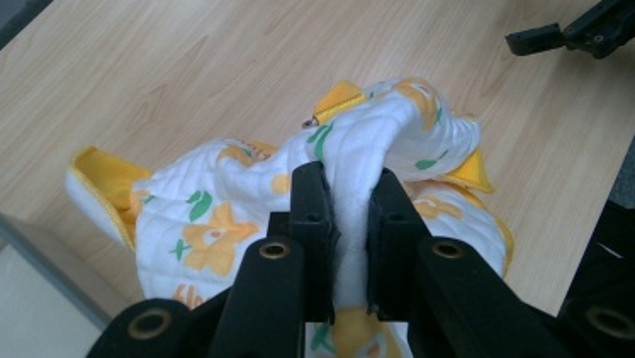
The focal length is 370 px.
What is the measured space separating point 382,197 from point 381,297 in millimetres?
23

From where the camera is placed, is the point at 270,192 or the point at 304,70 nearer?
the point at 270,192

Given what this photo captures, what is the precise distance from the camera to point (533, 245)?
0.316 m

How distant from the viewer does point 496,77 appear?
0.364 metres

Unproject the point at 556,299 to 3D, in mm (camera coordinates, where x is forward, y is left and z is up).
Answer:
(303, -191, -97)

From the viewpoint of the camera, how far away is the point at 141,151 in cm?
34.6

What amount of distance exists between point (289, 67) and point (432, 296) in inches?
13.32

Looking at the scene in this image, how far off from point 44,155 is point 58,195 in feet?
0.155

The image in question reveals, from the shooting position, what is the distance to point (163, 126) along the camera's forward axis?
0.354 metres

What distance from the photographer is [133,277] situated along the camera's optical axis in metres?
0.311

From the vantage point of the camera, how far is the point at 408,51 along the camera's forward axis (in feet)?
1.232

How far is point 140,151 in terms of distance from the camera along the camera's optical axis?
346mm

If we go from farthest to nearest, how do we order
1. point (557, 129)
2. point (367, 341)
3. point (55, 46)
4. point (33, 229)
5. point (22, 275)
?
1. point (55, 46)
2. point (557, 129)
3. point (22, 275)
4. point (33, 229)
5. point (367, 341)

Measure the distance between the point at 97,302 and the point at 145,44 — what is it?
0.272 metres

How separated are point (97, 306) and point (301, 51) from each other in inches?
11.29

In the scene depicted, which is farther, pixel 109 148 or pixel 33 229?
pixel 109 148

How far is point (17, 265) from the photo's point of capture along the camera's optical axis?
312 millimetres

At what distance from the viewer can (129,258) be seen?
0.316 m

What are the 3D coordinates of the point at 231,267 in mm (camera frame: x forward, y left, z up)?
(121, 28, -29)

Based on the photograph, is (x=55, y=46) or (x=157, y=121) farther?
(x=55, y=46)

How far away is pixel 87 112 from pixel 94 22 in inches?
4.47

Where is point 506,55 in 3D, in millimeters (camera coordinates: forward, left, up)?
(372, -189, 124)

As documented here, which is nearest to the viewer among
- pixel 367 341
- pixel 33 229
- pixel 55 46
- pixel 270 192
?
pixel 367 341
